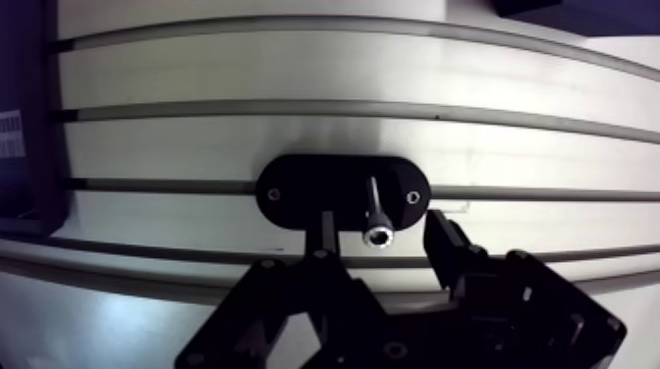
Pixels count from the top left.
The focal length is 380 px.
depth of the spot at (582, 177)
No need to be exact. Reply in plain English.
I'd estimate 22 centimeters.
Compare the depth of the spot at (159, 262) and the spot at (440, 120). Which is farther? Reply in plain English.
The spot at (159, 262) lies farther out.
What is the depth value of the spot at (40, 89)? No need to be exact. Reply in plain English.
Maybe 20 centimeters.
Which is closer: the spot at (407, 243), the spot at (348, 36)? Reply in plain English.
The closer one is the spot at (348, 36).
